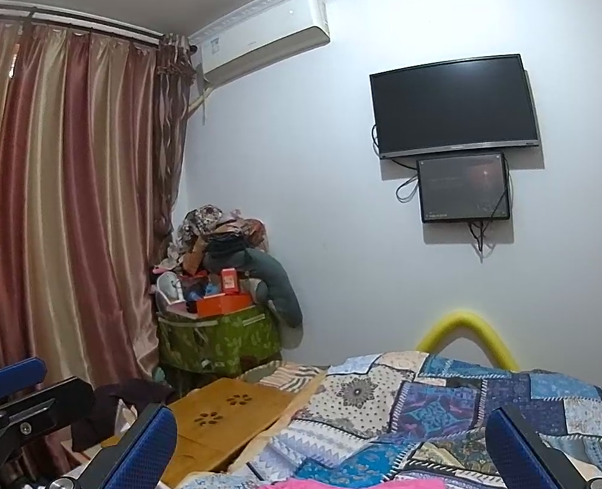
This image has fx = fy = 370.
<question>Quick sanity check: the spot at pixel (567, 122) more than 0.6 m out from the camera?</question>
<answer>Yes</answer>
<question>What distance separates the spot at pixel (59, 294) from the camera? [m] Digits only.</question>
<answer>1.46</answer>
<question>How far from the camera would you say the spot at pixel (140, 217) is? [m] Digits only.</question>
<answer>2.02</answer>
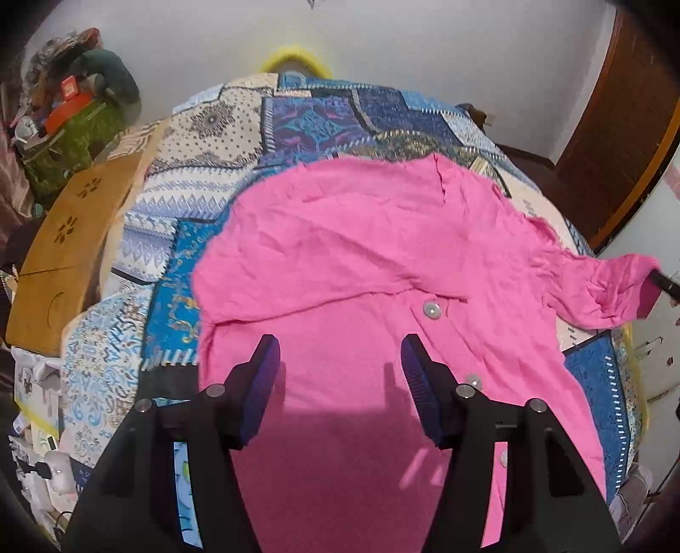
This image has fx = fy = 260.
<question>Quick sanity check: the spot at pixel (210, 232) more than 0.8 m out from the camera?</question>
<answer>No</answer>
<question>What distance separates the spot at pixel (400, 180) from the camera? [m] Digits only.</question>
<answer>0.25</answer>
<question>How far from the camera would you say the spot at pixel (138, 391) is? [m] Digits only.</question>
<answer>0.17</answer>
